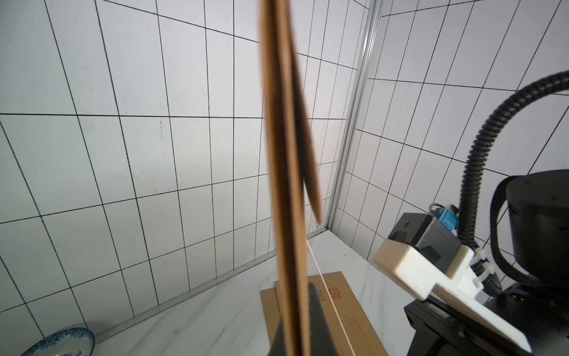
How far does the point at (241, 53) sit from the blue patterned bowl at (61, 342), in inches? They're about 25.9 in apart.
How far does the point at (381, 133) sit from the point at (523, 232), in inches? They're about 22.9 in apart.
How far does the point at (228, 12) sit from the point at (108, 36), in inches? They're about 8.1 in apart.
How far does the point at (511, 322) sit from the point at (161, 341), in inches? They're about 23.5 in apart.
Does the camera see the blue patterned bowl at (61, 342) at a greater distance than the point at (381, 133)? nope
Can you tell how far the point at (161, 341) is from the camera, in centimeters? Depth: 44.5 cm.
